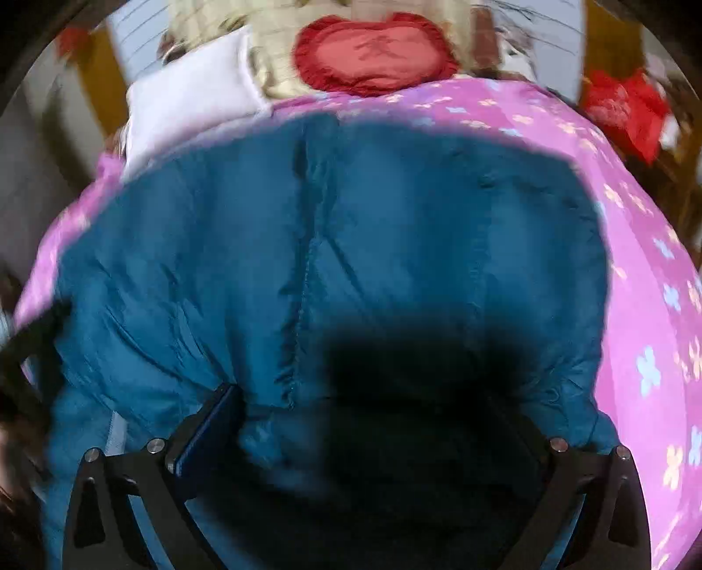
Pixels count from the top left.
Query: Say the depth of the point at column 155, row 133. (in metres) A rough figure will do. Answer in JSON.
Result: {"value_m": 0.43}
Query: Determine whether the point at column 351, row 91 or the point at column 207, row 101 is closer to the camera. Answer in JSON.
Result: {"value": "point at column 207, row 101"}
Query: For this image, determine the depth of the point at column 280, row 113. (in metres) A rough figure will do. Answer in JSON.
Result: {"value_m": 0.46}
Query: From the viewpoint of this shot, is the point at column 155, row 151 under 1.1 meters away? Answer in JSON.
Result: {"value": true}
